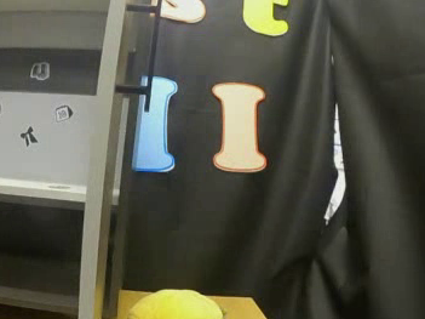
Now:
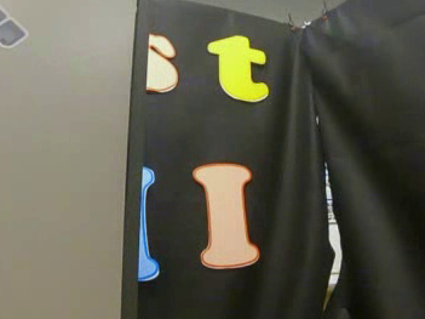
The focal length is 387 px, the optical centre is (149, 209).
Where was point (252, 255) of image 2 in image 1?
[260, 163]
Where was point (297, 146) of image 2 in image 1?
[311, 77]
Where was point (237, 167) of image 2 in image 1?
[253, 88]
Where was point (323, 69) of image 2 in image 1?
[339, 13]
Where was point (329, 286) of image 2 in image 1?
[331, 205]
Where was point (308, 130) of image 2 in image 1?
[322, 64]
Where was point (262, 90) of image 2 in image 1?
[282, 26]
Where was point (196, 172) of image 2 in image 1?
[215, 88]
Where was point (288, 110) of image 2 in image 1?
[307, 46]
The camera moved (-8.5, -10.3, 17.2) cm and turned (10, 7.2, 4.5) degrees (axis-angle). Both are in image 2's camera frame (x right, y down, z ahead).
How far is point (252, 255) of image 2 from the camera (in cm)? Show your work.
Same point in image 1: (260, 163)
Lens distortion: too large to triangulate
Depth by eye: about 97.0 cm
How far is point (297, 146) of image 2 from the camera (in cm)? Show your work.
Same point in image 1: (311, 77)
Lens distortion: too large to triangulate
Depth by eye: about 102.5 cm
